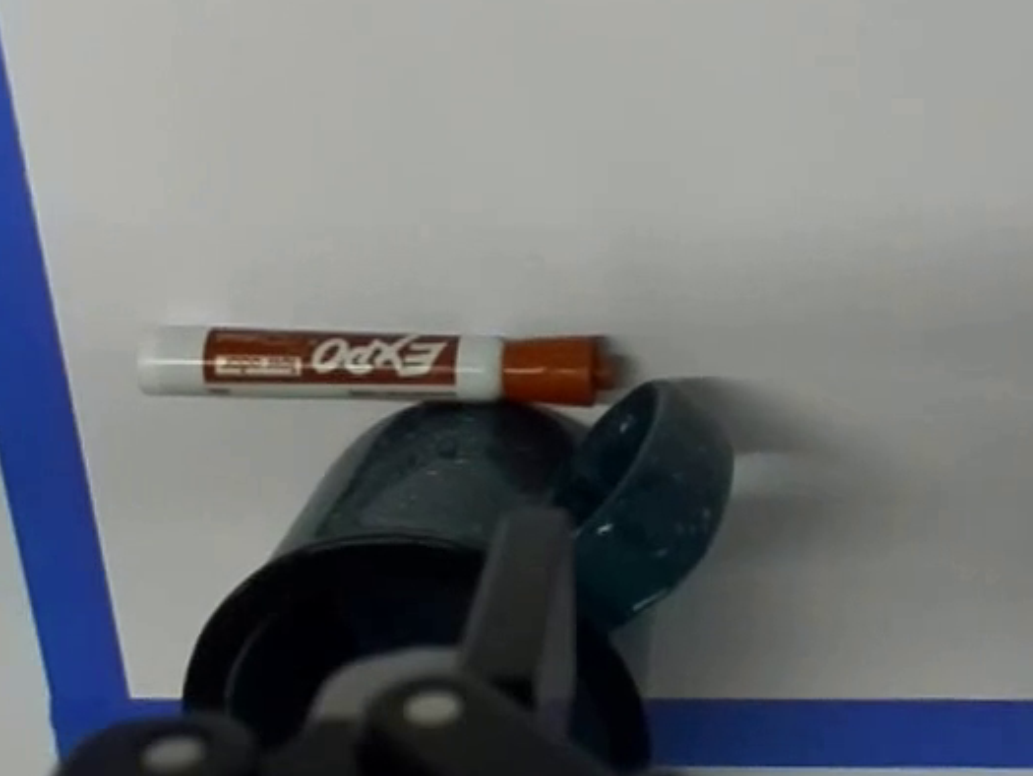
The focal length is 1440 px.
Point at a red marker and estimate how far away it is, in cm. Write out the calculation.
Pixel: (193, 361)
Edges: (138, 360), (612, 371)
Size in the image = √((612 - 138)² + (371 - 360)²) = 474 px
True size ≈ 12.6 cm
Distance from the camera = focal length × true size / size in the image = 1440 × 12.6 / 474 = 38.3 cm
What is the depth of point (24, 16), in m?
0.351
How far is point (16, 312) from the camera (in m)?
0.380
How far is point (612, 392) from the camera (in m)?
0.380
